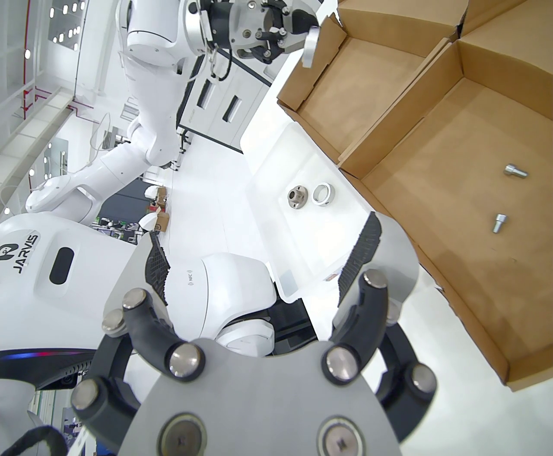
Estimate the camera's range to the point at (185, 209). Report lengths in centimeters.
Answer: Approximately 395.2 centimeters.
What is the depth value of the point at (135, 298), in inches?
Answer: Approximately 3.1 inches.
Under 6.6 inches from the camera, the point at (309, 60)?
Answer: Nope.
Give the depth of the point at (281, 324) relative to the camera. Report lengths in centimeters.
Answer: Approximately 55.2 centimeters.
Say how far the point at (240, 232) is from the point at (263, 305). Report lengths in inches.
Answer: Approximately 66.7 inches.
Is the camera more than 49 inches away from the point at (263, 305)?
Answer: Nope.
